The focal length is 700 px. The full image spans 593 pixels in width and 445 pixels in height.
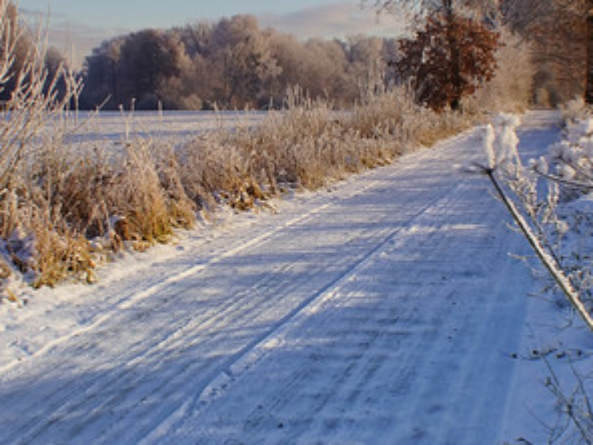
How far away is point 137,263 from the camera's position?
638 centimetres

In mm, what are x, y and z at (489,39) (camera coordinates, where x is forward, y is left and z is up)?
(21042, -5867, 5590)

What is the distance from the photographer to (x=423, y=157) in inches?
575

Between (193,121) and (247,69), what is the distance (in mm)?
32109

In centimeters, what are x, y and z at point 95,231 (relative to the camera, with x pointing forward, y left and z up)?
(679, 195, -7)

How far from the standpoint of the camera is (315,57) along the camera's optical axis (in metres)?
54.2

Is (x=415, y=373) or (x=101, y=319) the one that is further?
(x=101, y=319)

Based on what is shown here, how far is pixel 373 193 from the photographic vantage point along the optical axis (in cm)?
999

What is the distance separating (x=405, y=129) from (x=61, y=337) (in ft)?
40.3

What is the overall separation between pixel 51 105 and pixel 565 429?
18.2 ft

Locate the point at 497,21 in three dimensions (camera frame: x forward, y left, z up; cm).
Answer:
(3136, -913, 916)

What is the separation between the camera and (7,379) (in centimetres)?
407

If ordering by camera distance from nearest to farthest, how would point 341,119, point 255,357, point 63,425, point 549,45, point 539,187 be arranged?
point 63,425
point 255,357
point 539,187
point 341,119
point 549,45

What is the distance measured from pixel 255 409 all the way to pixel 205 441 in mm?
366

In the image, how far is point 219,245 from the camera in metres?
7.04

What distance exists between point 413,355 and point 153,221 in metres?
3.61

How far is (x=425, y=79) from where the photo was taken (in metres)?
21.0

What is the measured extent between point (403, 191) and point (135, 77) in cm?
4649

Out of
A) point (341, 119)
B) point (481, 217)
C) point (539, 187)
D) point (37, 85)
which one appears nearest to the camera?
point (37, 85)

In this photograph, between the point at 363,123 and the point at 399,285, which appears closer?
the point at 399,285

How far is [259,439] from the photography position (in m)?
3.35

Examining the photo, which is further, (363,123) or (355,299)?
(363,123)

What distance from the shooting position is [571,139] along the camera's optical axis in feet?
4.72
